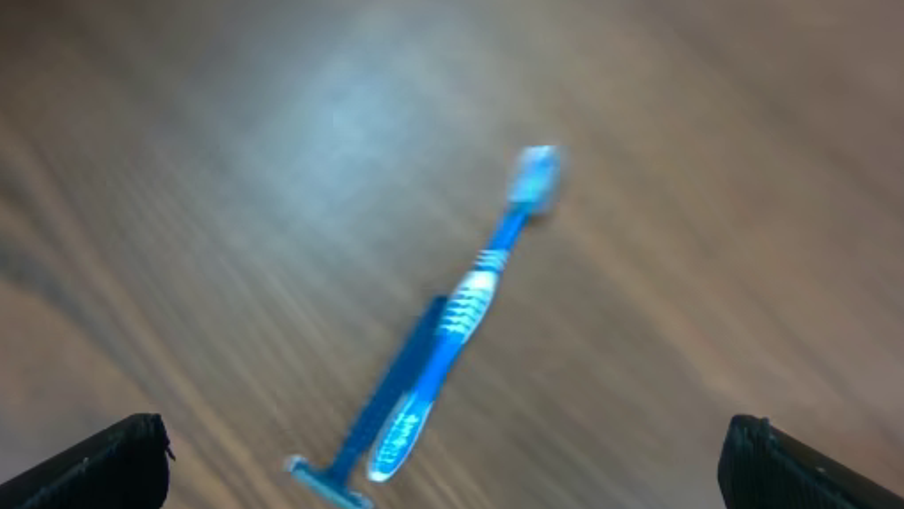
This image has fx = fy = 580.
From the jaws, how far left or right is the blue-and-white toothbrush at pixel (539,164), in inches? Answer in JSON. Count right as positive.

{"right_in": 2.0}

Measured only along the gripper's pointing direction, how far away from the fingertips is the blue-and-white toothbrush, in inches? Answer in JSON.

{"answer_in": 8.8}

